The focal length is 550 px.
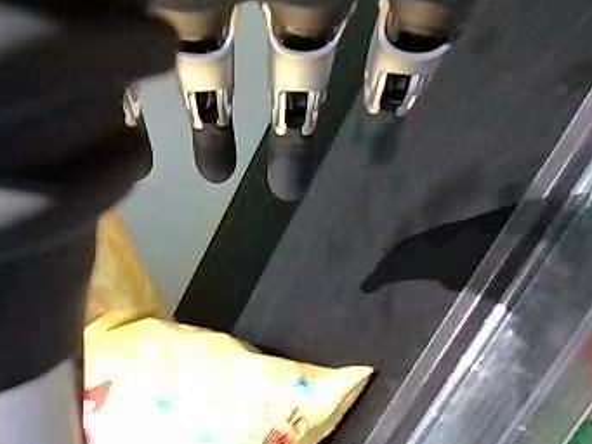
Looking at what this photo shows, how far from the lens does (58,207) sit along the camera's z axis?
0.061 meters

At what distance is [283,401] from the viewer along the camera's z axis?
0.995ft

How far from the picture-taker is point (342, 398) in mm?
307

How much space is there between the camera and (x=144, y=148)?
74 millimetres

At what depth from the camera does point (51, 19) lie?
0.173 ft

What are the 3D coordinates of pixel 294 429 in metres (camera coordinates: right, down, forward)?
(0.000, 0.116, 0.297)

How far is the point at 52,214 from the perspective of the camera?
0.061 metres

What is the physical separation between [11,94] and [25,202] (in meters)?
0.012

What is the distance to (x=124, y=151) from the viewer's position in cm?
6.8

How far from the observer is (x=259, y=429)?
0.297m

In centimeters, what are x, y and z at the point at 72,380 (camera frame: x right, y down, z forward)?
(-3.5, 2.5, 8.0)

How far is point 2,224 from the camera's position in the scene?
0.057 meters

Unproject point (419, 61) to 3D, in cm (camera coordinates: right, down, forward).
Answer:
(3.0, -3.9, 15.2)
